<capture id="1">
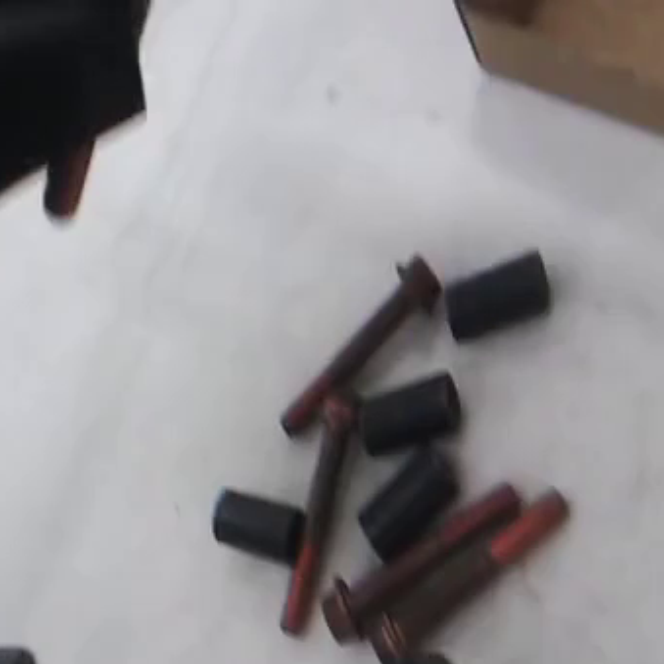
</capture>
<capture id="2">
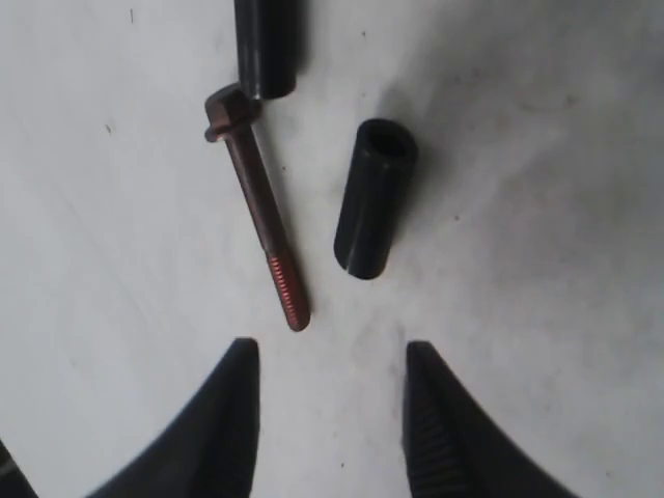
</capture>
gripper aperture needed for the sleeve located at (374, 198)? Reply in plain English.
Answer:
A gripper closing on the sleeve located at (374, 198) needs an opening of about 0.6in.
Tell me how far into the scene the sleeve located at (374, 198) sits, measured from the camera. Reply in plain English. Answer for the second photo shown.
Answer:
The z-distance from the camera to the sleeve located at (374, 198) is 4.9in.
